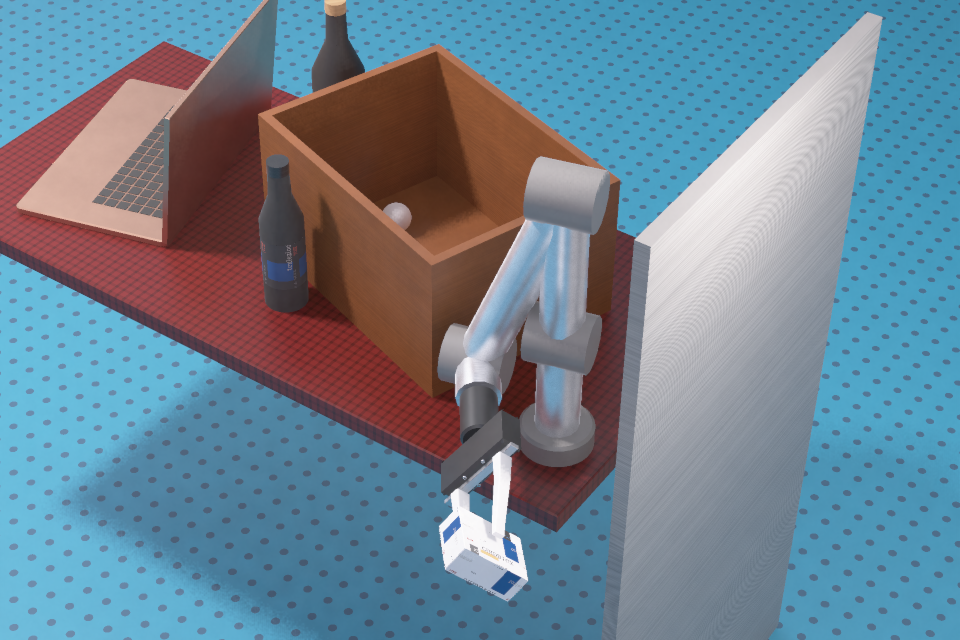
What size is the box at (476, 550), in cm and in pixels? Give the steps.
Physical size ~ 11.2 cm
Edges: (439, 531), (527, 577)
Size in pixels = sqrt((527 - 439)**2 + (577 - 531)**2) = 99 px
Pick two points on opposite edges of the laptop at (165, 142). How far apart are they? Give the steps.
Physical size ~ 41.9 cm
Edges: (89, 228), (276, 18)
Size in pixels = sqrt((276 - 89)**2 + (228 - 18)**2) = 281 px
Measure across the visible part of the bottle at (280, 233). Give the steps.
Physical size ~ 5.8 cm
Edges: (260, 234), (304, 232)
Size in pixels = sqrt((304 - 260)**2 + (234 - 232)**2) = 44 px
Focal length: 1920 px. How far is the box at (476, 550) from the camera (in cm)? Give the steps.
Depth = focal length * physical size / size in pixels = 1920 * 11.2 / 99 = 217.2 cm
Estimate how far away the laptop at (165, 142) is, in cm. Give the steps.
Depth = focal length * physical size / size in pixels = 1920 * 41.9 / 281 = 286.3 cm
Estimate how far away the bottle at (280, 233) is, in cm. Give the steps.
Depth = focal length * physical size / size in pixels = 1920 * 5.8 / 44 = 253.1 cm
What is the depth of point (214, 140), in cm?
276.1
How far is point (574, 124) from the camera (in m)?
4.100
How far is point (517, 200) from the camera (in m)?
2.689
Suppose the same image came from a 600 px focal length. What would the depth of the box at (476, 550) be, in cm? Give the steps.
Depth = focal length * physical size / size in pixels = 600 * 11.2 / 99 = 67.9 cm
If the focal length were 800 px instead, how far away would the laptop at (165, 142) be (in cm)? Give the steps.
Depth = focal length * physical size / size in pixels = 800 * 41.9 / 281 = 119.3 cm
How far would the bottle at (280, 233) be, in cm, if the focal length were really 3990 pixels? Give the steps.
Depth = focal length * physical size / size in pixels = 3990 * 5.8 / 44 = 526.0 cm
